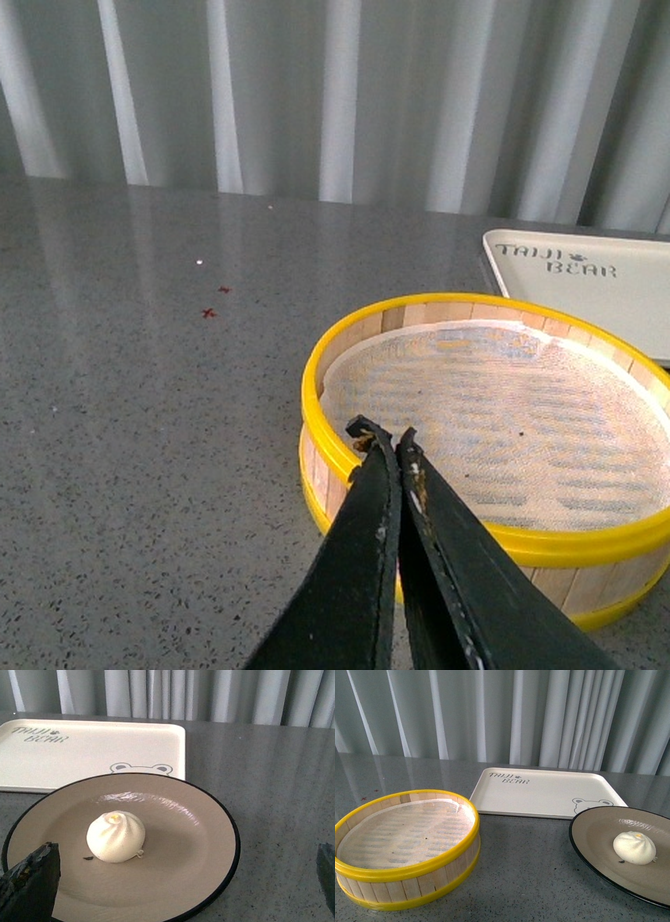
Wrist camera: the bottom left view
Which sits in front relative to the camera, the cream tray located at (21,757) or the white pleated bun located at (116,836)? the white pleated bun
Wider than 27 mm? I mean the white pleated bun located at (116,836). yep
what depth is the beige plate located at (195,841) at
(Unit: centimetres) approx. 32.6 cm
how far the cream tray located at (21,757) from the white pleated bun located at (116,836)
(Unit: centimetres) approx. 33.2 cm
